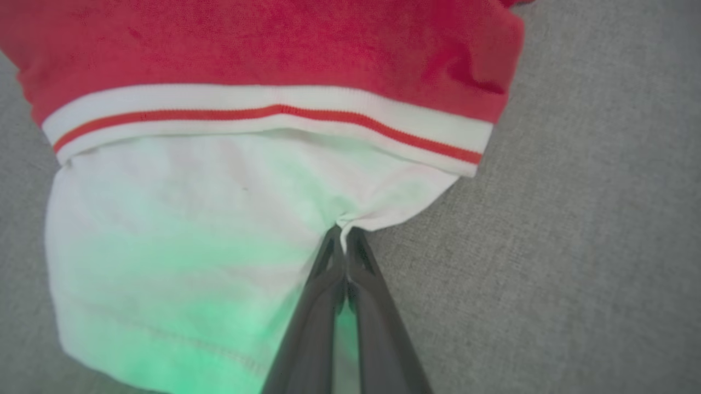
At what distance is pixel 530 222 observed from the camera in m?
0.091

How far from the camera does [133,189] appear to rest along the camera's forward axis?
9.4 centimetres

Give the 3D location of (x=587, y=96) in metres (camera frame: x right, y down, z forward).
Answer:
(0.092, -0.035, 0.100)

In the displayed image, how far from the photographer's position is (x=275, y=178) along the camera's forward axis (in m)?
0.095

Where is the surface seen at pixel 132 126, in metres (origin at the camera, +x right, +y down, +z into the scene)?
(-0.080, -0.023, 0.097)

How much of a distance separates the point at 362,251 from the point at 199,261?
5.6cm

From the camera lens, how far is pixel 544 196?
9.3cm

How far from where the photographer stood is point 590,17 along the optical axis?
0.349 feet

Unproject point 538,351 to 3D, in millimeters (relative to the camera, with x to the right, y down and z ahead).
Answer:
(61, 53, 84)

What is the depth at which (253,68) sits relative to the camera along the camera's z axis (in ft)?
0.328

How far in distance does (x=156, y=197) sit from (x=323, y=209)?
5.9 cm

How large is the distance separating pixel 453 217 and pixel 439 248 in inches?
0.46

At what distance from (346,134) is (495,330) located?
0.082 meters

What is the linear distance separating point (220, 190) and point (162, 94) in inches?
1.71

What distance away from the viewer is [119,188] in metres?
0.094

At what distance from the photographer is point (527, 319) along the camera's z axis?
0.086 meters

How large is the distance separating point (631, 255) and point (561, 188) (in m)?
0.034

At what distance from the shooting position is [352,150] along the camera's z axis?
0.097m
